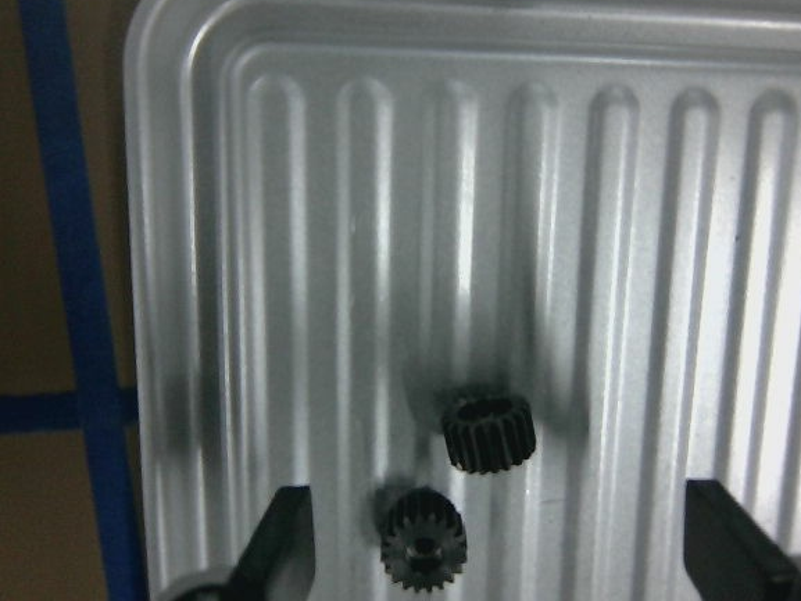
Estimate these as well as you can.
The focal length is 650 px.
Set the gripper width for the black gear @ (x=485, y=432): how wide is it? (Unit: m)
~0.022 m.

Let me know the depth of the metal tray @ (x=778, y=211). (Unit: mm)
~170 mm.

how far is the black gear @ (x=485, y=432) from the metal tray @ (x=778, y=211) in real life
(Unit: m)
~0.097 m.

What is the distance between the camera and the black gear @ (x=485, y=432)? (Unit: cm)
~15.4 cm.

